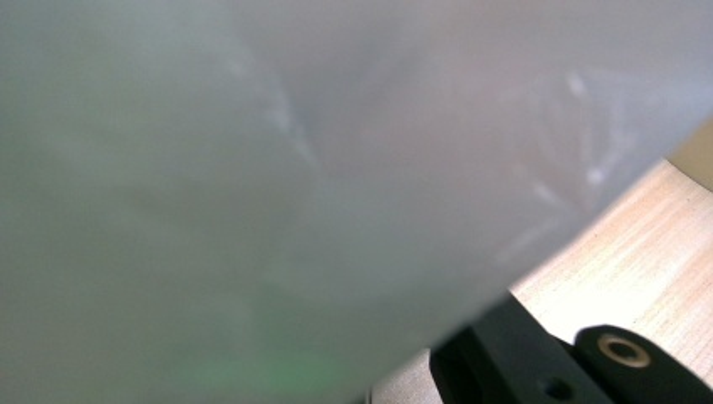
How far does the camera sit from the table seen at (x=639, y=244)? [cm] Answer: 14.8 cm.
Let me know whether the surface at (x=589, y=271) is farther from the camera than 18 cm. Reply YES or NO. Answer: NO.
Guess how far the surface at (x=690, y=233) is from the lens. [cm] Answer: 15.6 cm.
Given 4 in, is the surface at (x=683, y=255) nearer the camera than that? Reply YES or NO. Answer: NO.
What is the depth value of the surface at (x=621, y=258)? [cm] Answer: 14.2 cm.
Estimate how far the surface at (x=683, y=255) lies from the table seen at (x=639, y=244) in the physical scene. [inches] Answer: 0.7 in.
